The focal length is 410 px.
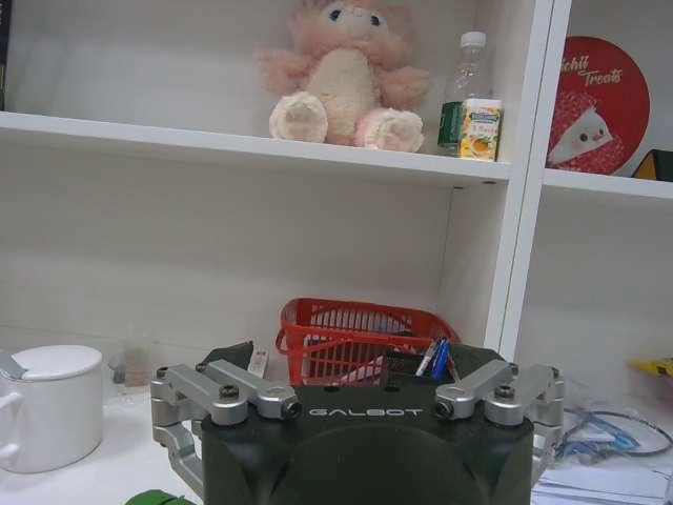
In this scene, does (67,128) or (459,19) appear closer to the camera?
(67,128)

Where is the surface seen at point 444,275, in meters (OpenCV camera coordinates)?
(0.183, 0.032, 0.685)

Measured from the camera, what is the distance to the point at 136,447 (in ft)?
1.429

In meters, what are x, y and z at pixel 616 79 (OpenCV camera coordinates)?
(0.411, -0.257, 0.596)

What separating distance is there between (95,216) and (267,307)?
0.337 meters

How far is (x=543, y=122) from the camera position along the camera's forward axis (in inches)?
17.61

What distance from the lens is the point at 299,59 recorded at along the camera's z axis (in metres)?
0.577

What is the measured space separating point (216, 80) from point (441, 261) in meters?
0.482

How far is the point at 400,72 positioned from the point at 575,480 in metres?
0.544

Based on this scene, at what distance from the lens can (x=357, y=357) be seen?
54.8 cm

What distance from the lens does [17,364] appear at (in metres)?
0.371

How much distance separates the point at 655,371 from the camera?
67.9 centimetres

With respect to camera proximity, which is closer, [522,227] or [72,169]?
[522,227]

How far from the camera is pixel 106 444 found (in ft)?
1.425

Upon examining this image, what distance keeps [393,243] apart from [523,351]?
1.000 feet

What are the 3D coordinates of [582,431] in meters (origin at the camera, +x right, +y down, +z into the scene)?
(0.307, 0.218, 0.508)

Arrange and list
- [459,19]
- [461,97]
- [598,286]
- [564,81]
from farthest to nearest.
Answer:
1. [598,286]
2. [459,19]
3. [564,81]
4. [461,97]

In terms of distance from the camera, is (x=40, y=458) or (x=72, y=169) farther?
(x=72, y=169)

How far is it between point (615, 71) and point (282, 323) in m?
0.600

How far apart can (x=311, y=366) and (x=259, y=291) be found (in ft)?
0.676

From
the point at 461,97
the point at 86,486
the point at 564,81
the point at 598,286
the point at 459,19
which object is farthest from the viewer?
the point at 598,286

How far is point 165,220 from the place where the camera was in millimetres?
705

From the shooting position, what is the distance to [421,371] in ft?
1.604
